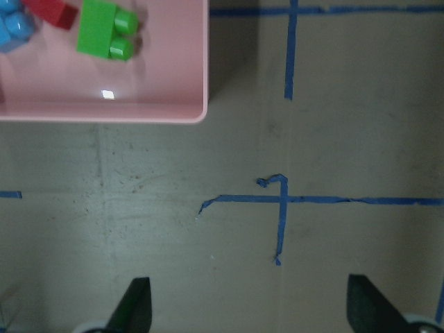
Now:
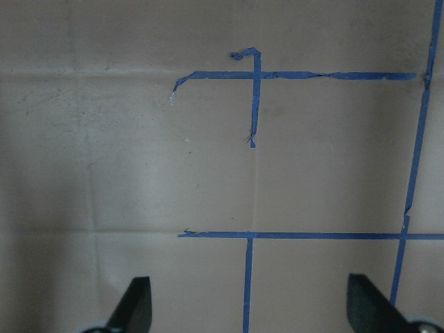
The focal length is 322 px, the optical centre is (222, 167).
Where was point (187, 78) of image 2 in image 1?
[213, 201]
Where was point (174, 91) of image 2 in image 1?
[200, 212]
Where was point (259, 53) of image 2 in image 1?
[286, 178]
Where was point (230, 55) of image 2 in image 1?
[257, 180]
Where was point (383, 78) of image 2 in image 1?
[415, 204]
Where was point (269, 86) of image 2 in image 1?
[296, 209]
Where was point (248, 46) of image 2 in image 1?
[274, 172]
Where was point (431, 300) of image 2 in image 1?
out of view
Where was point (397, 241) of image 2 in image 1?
out of view
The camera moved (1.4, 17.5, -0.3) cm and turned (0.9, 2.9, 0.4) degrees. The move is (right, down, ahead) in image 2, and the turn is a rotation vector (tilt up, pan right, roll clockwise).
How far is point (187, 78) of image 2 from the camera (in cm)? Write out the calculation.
Same point in image 1: (213, 201)
Lens distortion: small
Without the rotation = (213, 201) rotated by (-0.9, -2.9, -0.4) degrees = (197, 206)
Parallax in y = 206 - 78 = 128 px
Pixels from centre = 206 - 167 = 39 px
Depth = (focal length * move down - pixels from centre * move ahead) / parallax = (322 * 17.5 - 39 * (-0.3)) / 128 = (5635 - (-11.7)) / 128 = 5646.7 / 128 = 44.1 cm
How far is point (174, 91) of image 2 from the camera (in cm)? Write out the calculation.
Same point in image 1: (200, 212)
Lens distortion: small
Without the rotation = (200, 212) rotated by (-0.9, -2.9, -0.4) degrees = (184, 218)
Parallax in y = 218 - 91 = 127 px
Pixels from centre = 218 - 167 = 51 px
Depth = (focal length * move down - pixels from centre * move ahead) / parallax = (322 * 17.5 - 51 * (-0.3)) / 127 = (5635 - (-15.3)) / 127 = 5650.3 / 127 = 44.5 cm
